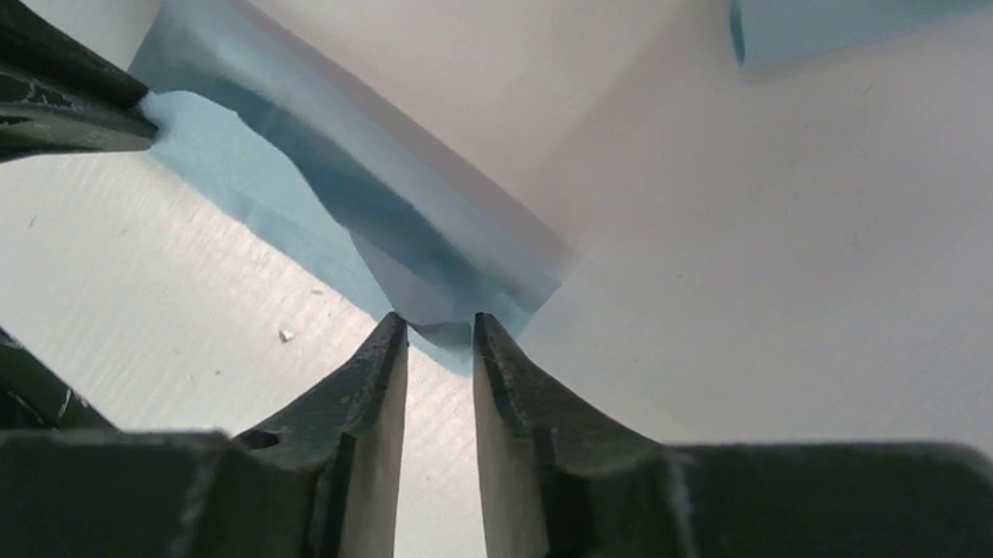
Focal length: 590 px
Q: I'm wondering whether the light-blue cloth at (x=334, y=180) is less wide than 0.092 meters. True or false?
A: true
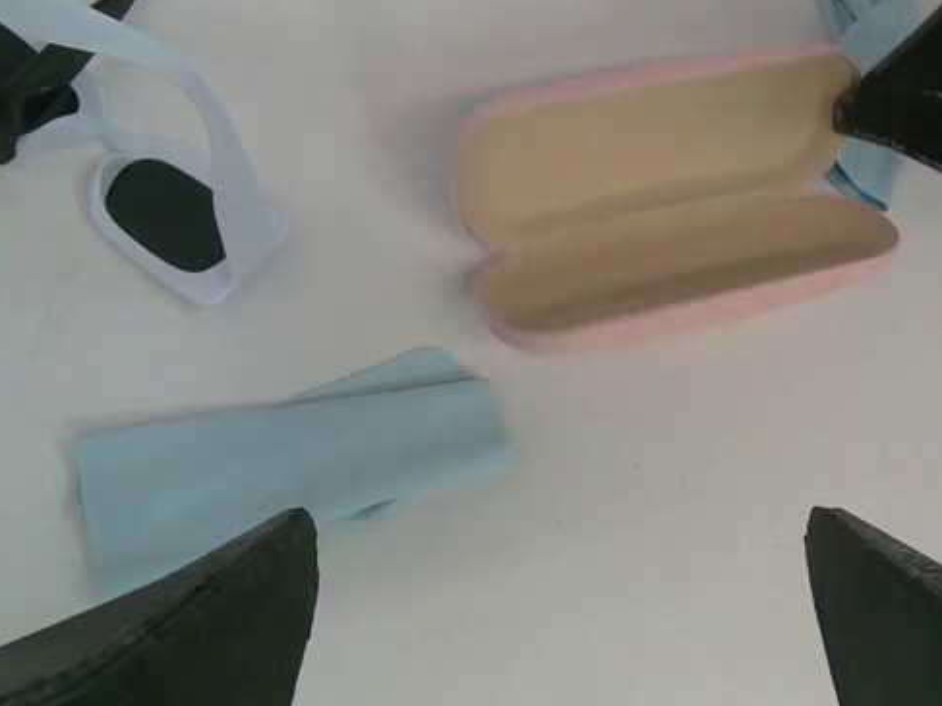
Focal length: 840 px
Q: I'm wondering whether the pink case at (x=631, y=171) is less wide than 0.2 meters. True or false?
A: true
